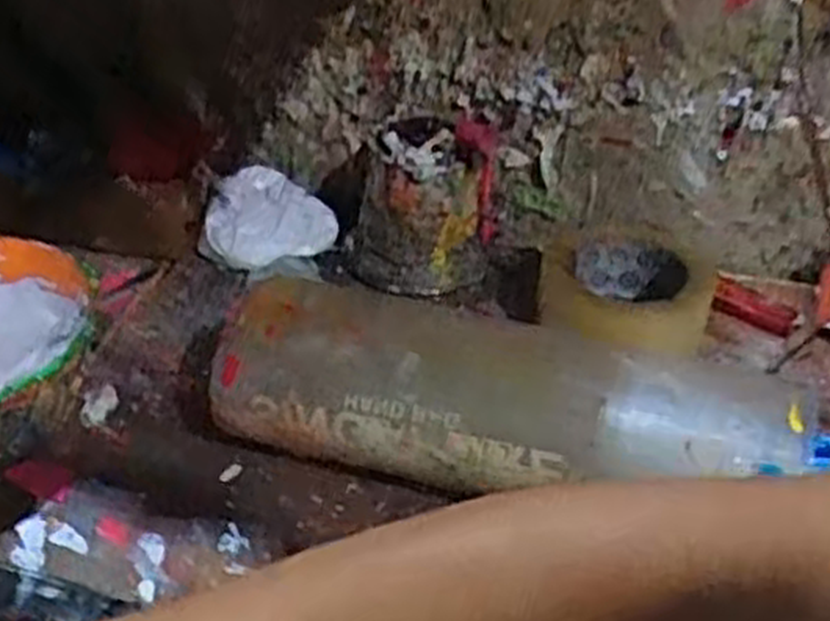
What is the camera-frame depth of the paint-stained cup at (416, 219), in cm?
73.7
